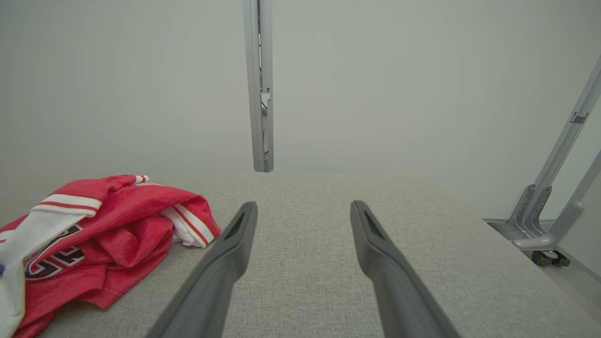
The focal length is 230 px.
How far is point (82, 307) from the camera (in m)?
0.194
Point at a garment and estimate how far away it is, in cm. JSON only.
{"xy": [126, 220], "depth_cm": 21.4}
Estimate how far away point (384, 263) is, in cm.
7.4
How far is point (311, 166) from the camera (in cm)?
79.2
